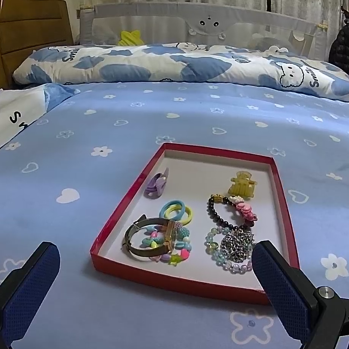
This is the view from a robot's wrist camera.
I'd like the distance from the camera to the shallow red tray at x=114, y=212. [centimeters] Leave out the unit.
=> 26.8
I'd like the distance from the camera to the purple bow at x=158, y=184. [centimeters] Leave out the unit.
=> 33.4
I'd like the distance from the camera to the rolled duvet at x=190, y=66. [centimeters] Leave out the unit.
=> 97.3
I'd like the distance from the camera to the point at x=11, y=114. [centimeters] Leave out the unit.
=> 53.8
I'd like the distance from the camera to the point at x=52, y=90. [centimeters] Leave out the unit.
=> 72.0
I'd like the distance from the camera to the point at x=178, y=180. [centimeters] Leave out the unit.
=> 38.4
